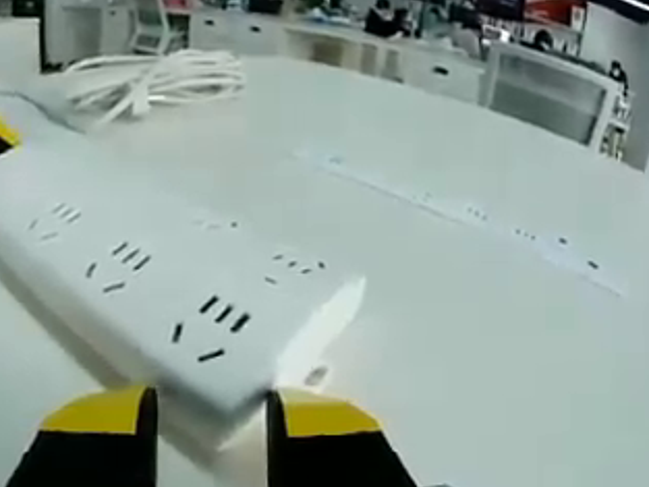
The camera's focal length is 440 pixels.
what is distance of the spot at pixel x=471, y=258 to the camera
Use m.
0.269 meters
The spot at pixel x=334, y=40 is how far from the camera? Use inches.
100.9 inches
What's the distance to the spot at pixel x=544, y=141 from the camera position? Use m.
0.664 meters
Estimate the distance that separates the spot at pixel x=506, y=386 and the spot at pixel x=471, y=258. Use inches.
4.2 inches
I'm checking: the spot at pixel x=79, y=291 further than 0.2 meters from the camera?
no
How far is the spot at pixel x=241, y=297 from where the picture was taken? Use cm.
14.8 centimeters
